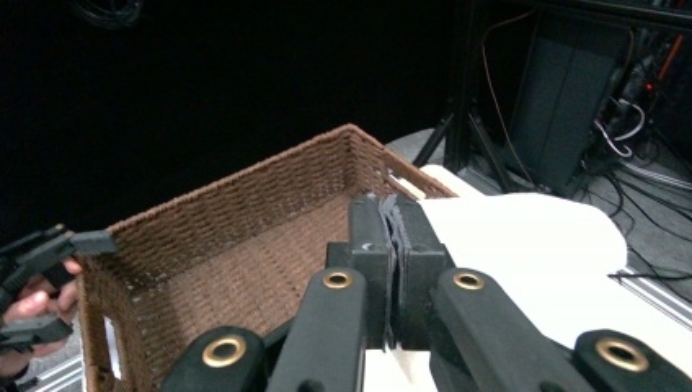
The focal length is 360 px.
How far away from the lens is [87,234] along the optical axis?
0.355 m

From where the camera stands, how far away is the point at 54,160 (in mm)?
885

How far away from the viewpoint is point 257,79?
3.460 feet

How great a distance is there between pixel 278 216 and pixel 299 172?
3.08 inches

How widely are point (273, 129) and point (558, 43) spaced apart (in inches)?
37.40

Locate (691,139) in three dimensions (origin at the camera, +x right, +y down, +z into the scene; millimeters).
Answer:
(1338, -218, 1367)

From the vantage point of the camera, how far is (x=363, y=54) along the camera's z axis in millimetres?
1205

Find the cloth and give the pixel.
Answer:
[523,245]

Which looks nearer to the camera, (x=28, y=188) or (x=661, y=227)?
(x=28, y=188)

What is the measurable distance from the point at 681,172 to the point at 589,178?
362 millimetres

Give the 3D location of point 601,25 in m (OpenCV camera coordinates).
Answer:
(0.732, -0.488, 1.008)

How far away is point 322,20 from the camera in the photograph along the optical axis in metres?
1.064

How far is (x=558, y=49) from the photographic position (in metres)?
1.117

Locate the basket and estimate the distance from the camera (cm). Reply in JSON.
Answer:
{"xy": [245, 245], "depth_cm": 53.1}

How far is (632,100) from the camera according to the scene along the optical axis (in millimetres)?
1333

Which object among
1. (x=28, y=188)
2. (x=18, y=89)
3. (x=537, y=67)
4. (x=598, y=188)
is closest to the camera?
(x=18, y=89)

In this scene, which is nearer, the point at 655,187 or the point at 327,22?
the point at 327,22

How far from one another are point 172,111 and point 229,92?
166mm

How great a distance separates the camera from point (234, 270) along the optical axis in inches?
19.67
